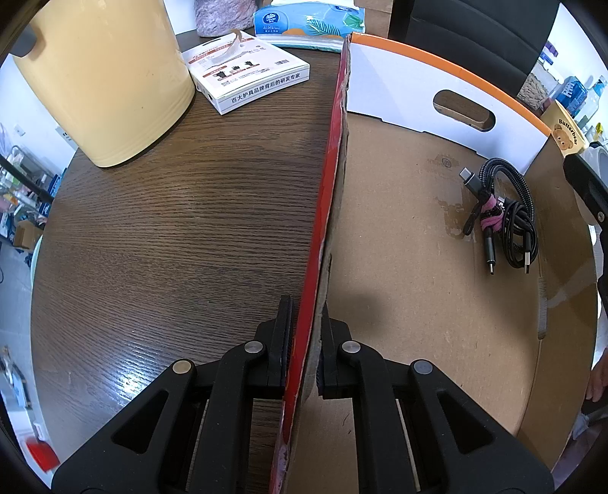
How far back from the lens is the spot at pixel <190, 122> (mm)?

175 mm.

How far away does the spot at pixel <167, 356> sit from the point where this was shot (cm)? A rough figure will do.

12 cm.

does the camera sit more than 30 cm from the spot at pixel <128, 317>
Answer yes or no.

No.

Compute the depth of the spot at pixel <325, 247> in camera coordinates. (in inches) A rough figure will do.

3 in.

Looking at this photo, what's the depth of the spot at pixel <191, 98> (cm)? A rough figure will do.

18 cm.

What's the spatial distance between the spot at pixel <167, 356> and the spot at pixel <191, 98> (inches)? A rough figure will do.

9 in.

